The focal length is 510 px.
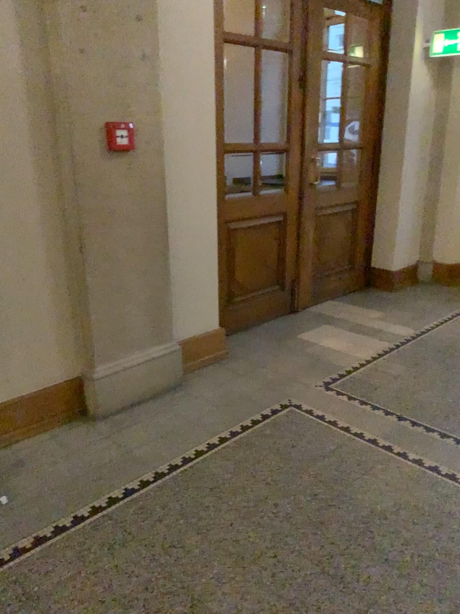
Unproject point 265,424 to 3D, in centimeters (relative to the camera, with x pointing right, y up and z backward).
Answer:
(20, -66, -269)

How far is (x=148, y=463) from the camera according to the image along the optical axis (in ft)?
7.88

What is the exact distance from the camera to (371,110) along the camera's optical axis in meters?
4.78

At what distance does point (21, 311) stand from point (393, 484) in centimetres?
194

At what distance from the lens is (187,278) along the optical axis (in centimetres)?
326

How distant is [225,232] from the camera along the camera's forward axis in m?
3.76

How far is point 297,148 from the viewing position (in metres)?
4.09

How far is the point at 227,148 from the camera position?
3.63m

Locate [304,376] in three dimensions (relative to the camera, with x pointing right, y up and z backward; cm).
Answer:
(49, -49, -329)

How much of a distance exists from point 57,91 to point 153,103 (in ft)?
1.64

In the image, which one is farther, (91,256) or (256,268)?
(256,268)

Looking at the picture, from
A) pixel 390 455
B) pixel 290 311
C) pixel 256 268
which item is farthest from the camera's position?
pixel 290 311

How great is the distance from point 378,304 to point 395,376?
1.50 metres

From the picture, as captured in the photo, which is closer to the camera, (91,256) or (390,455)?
(390,455)

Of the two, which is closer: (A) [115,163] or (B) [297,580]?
(B) [297,580]

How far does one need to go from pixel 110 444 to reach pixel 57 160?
143 centimetres

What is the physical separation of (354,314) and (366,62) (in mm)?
2277

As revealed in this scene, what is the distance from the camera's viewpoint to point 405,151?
4879mm

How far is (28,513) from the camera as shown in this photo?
209 centimetres

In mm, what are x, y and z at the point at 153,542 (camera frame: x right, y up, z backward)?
(-288, -920, -1930)

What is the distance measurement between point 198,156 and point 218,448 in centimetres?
173

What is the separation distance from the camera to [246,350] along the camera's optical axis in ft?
12.2

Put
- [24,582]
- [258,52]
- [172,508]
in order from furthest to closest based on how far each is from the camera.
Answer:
[258,52]
[172,508]
[24,582]
